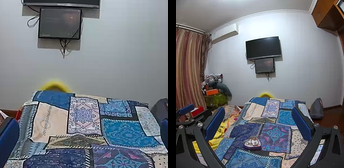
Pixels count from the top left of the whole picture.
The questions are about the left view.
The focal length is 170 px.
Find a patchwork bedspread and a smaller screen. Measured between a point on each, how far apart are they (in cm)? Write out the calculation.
Patchwork bedspread: at (117, 130), depth ~ 81.0 cm
Smaller screen: at (60, 24), depth ~ 149.5 cm
Offset across the image ~ 83.0 cm
Depth offset = 149.5 - 81.0 = 68.5 cm
Distance = sqrt(offset across the image**2 + depth offset**2) = sqrt(83.0**2 + 68.5**2) = 107.6 cm
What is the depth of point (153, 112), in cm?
171.6
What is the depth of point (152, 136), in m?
0.78
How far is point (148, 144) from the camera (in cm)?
68.6
